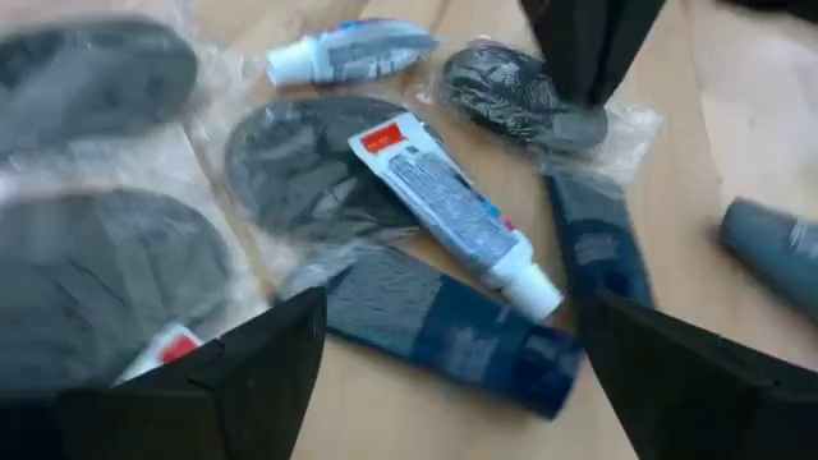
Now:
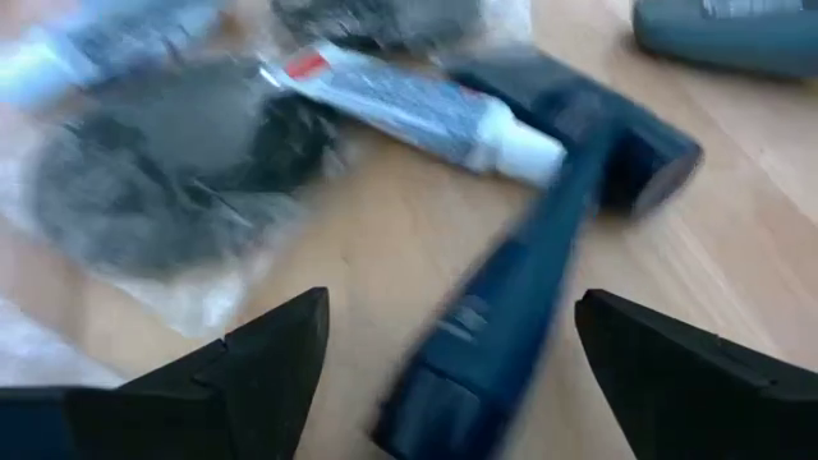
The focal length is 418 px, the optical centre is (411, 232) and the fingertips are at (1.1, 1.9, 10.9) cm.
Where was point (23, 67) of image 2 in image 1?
[294, 58]
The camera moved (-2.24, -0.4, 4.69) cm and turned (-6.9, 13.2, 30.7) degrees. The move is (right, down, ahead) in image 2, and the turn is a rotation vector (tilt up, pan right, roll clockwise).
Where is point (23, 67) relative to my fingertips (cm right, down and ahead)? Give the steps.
In image 1: (294, 58)
Lens distortion: small
Without the rotation = (294, 58) rotated by (6.9, -13.2, -30.7) degrees = (71, 101)
Shift in x = 71 - 23 = 48 px
Pixels from centre = 71 - 411 = -340 px
Depth = (focal length × move right - pixels from centre × move ahead) / shift = (418 × (-2.24) - (-340) × 4.69) / 48 = (-936.32 - (-1594.6)) / 48 = 658.28 / 48 = 13.7 cm
Right of the camera = (x - centre x) × depth / focal length = (23 - 411) × 13.7 / 418 = -12.7 cm
Down from the camera = (y - centre y) × depth / focal length = (67 - 232) × 13.7 / 418 = -5.4 cm
Offset = (right, down, depth) - fingertips = (-12.7, -5.4, 13.7) - (1.1, 1.9, 10.9) = (-13.8, -7.3, 2.8) cm
Would closing now pinch that exact spot? no
